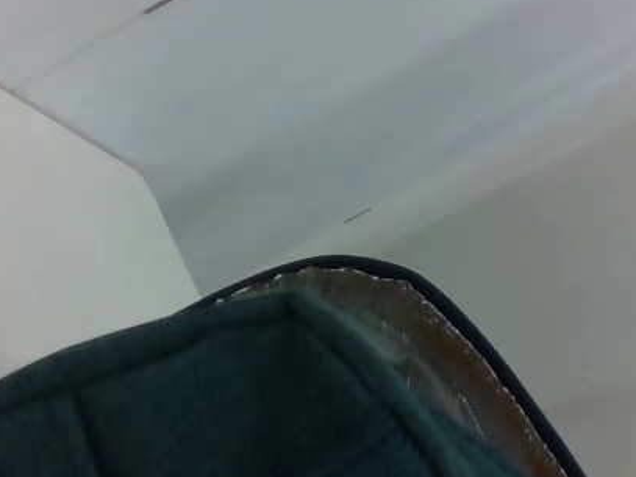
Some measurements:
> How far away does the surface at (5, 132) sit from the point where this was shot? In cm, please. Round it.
56 centimeters
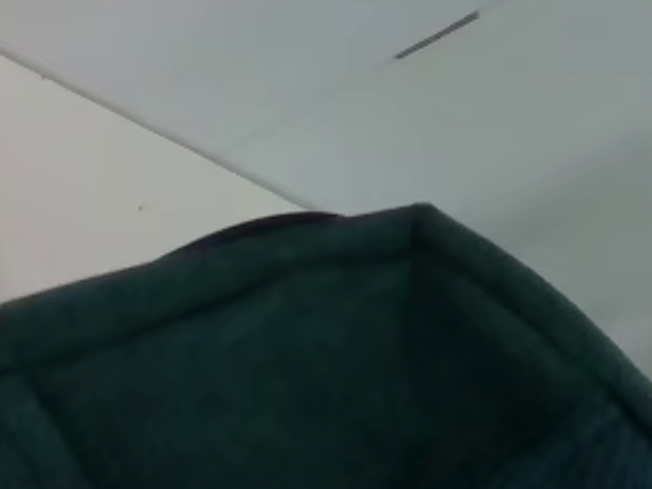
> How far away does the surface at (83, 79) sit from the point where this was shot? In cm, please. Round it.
58 centimeters
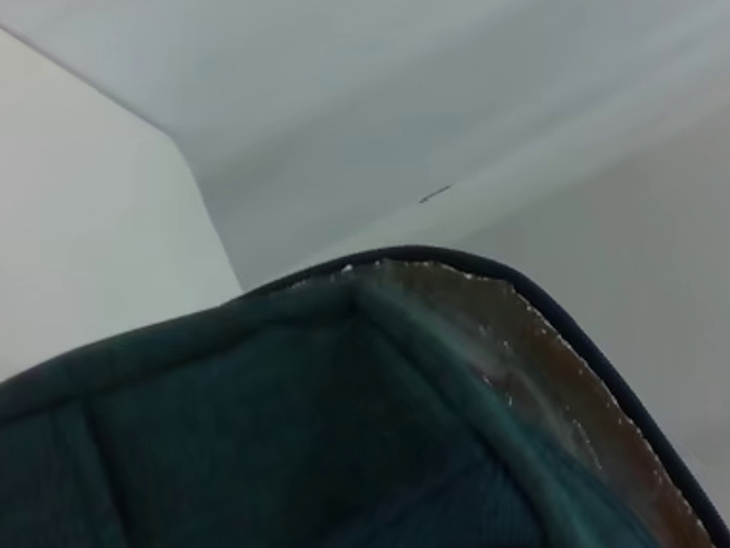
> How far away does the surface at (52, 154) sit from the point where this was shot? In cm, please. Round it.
58 centimeters
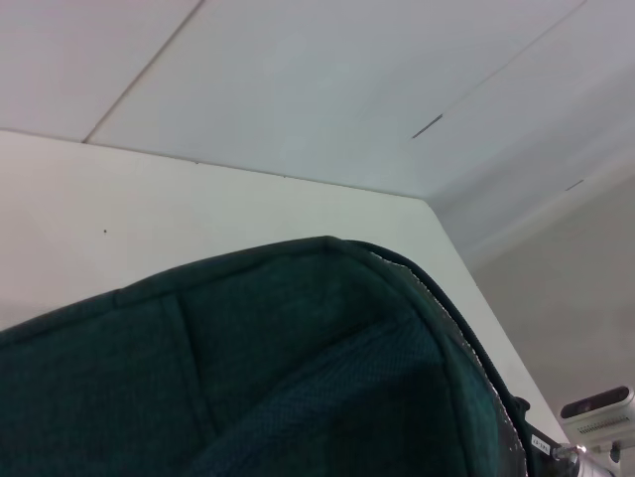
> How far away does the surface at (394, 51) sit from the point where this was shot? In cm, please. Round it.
52 centimeters
